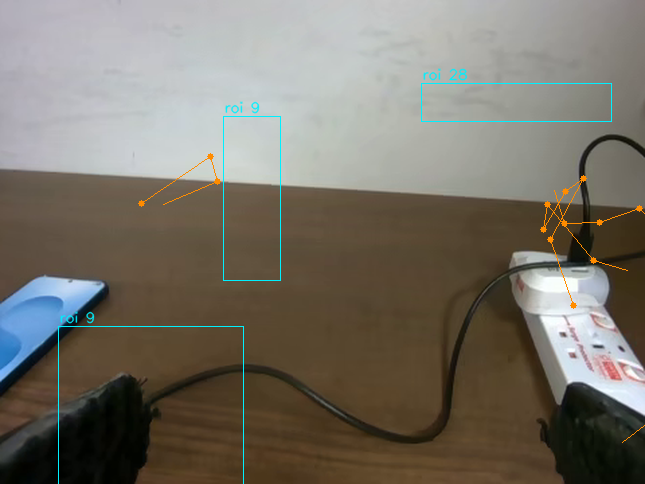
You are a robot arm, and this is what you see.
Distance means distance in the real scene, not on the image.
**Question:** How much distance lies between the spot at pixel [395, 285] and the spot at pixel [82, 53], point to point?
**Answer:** 505 millimeters

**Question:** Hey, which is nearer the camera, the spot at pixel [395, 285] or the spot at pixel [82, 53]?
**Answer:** the spot at pixel [395, 285]

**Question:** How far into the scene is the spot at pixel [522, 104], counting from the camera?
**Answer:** 540 millimeters

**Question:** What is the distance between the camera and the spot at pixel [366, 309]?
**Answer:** 389 millimeters

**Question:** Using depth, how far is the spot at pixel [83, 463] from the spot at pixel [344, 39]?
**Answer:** 541 millimeters

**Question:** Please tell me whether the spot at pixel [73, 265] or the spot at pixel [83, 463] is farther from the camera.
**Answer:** the spot at pixel [73, 265]

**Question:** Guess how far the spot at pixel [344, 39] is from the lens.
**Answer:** 532 millimeters

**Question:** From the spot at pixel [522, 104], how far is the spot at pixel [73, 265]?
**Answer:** 549 millimeters

